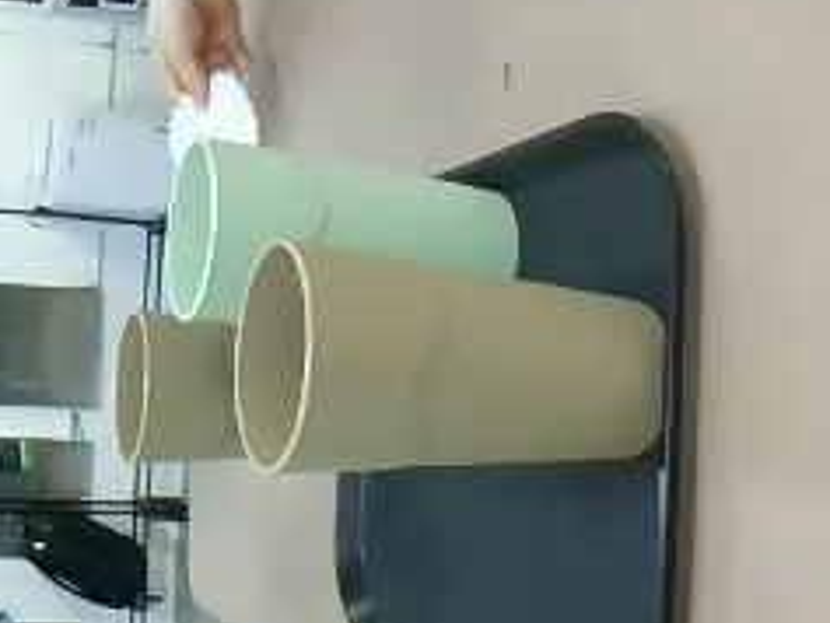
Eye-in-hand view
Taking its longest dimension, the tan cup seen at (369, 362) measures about 16.8 centimeters.
